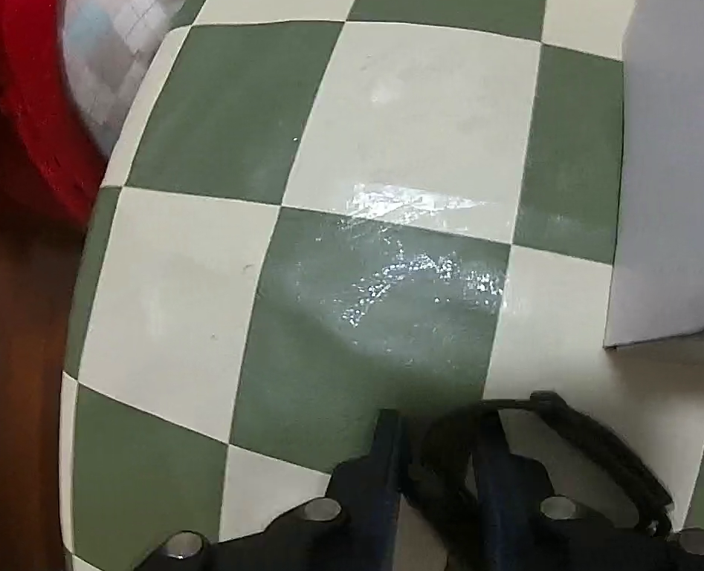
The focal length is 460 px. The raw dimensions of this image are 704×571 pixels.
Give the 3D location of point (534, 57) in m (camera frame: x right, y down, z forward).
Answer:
(0.061, -0.081, 0.136)

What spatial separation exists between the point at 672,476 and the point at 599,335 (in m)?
0.052

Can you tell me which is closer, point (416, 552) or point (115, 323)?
point (416, 552)

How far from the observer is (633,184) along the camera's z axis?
0.108m

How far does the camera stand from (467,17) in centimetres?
14.5

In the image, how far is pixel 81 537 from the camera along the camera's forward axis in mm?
152

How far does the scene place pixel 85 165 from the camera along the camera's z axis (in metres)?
0.296

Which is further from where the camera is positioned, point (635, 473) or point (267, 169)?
point (267, 169)

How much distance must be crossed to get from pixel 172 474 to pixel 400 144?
0.450ft

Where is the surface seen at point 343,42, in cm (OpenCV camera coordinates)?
(-0.7, -9.1, 15.6)

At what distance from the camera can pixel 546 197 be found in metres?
0.128

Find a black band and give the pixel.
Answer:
(589, 445)

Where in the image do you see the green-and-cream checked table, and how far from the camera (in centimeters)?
[418, 111], 14.3 centimeters

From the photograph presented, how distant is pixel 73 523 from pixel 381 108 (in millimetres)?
211

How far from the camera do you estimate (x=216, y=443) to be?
5.58 inches

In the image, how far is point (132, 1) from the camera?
0.206 m

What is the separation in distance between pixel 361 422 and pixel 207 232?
83mm

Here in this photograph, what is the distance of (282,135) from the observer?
0.154 meters

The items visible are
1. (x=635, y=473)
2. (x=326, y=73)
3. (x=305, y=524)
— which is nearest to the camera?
(x=305, y=524)
